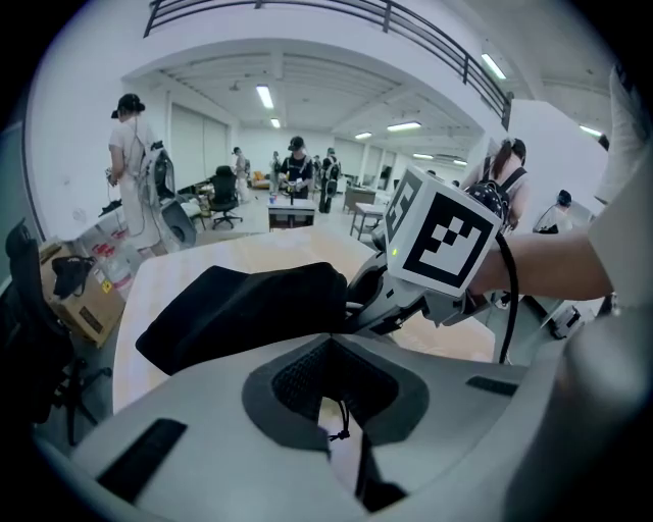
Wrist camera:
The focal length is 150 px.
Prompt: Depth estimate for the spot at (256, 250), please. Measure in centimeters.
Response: about 42.3 centimeters

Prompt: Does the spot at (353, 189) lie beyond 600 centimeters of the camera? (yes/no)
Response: no

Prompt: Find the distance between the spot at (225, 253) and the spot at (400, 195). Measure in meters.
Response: about 0.445 meters

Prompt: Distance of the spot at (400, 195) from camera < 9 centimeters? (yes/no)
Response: no

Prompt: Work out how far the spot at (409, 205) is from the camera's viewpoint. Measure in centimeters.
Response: about 9.2 centimeters

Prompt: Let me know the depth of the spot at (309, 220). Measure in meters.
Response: about 2.085 meters

